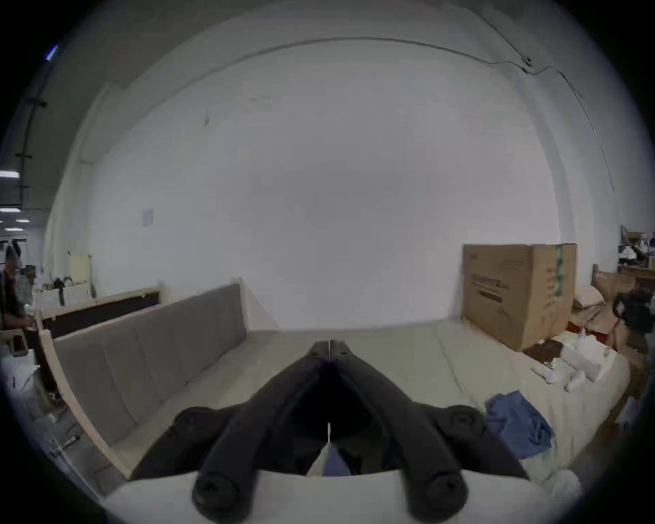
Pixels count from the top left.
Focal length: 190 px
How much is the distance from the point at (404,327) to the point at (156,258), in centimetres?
211.0

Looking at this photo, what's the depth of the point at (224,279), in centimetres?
126.3

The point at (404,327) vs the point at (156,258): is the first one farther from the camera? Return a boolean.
False

